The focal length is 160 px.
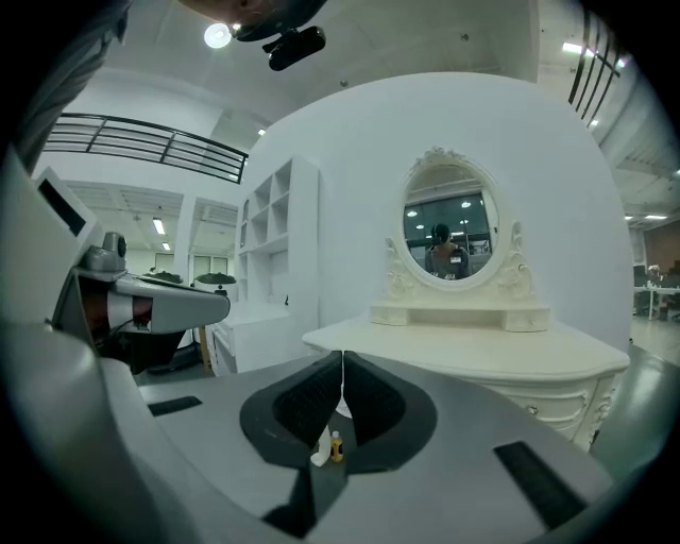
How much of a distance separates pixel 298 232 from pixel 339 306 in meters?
0.56

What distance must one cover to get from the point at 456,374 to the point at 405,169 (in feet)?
3.18

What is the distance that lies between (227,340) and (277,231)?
0.86m

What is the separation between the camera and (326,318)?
1.10 meters

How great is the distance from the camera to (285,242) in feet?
3.82

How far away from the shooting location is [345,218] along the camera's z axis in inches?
40.53

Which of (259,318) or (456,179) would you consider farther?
(259,318)

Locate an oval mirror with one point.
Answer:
(452, 235)

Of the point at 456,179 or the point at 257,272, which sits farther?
the point at 257,272

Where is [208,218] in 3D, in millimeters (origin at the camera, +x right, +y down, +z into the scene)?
(-3063, -1255, 2953)

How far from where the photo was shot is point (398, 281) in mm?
772

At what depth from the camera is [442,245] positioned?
68.9 centimetres

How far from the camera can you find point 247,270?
143.5cm

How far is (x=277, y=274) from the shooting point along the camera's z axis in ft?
4.88

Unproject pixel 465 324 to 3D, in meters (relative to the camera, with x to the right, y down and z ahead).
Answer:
(0.516, 0.216, 0.555)

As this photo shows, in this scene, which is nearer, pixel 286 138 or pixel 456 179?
pixel 456 179

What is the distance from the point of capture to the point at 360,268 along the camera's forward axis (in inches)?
37.34

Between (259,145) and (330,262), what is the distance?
292.5cm
